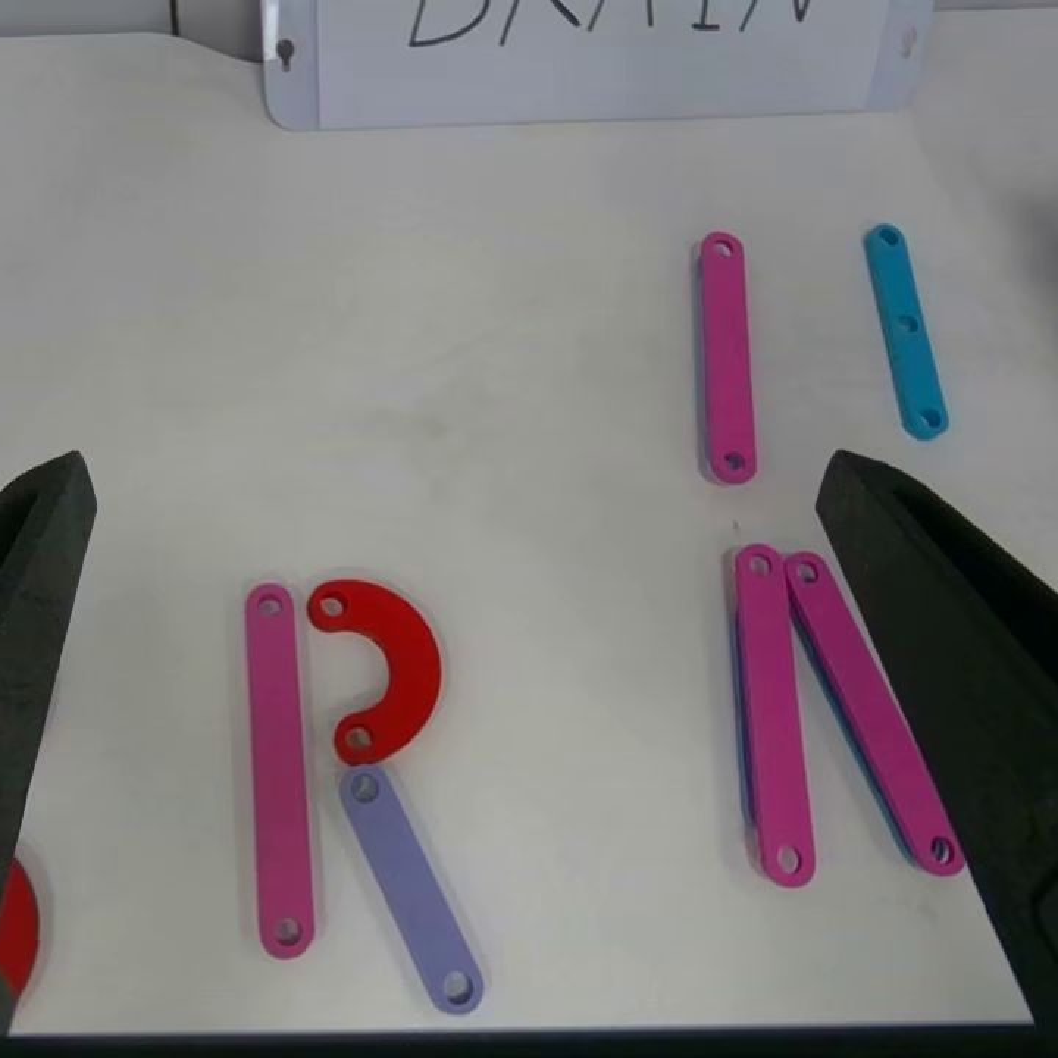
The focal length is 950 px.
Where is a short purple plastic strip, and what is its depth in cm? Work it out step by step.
Position in the image: (879, 732)
Edge pixels: (793, 554), (947, 874)
Size in the image = √((947 - 793)² + (874 - 554)²) = 355 px
True size ≈ 13.0 cm
Depth = focal length · true size / size in the image = 950 · 13.0 / 355 = 34.8 cm
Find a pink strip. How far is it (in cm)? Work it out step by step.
Position in the image: (278, 761)
Edge pixels: (267, 584), (288, 956)
Size in the image = √((288 - 267)² + (956 - 584)²) = 373 px
True size ≈ 12.9 cm
Depth = focal length · true size / size in the image = 950 · 12.9 / 373 = 32.9 cm
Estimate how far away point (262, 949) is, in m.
0.313
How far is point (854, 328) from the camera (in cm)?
45.4
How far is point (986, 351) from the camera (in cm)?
45.9
